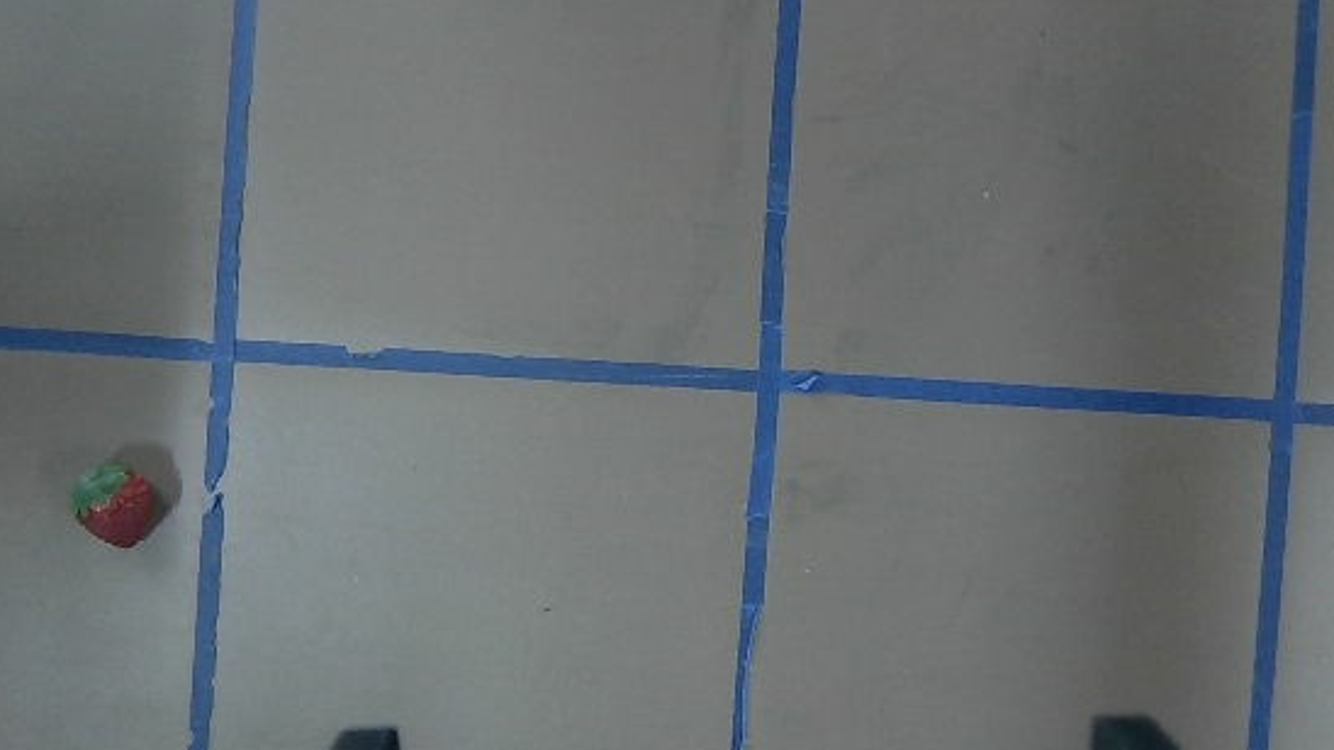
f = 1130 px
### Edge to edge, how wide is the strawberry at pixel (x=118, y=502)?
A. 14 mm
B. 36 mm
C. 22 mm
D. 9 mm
B. 36 mm

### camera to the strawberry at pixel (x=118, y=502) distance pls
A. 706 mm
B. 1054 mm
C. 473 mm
C. 473 mm

